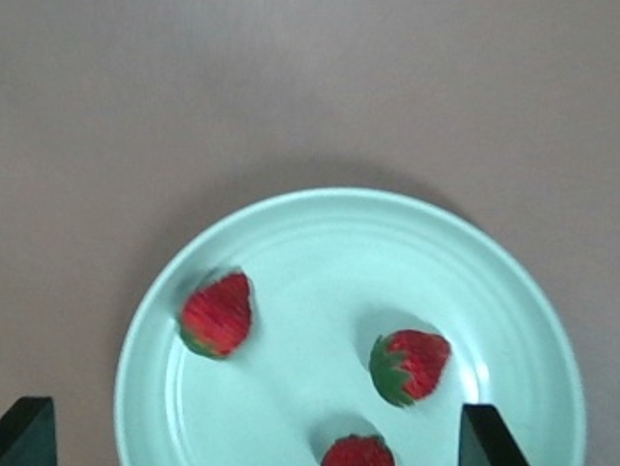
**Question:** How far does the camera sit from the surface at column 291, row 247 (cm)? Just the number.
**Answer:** 30.6

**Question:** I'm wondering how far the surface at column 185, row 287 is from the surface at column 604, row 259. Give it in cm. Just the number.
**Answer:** 18.6

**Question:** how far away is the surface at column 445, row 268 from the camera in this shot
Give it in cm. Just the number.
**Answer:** 30.3

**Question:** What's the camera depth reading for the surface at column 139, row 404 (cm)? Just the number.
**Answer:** 31.5

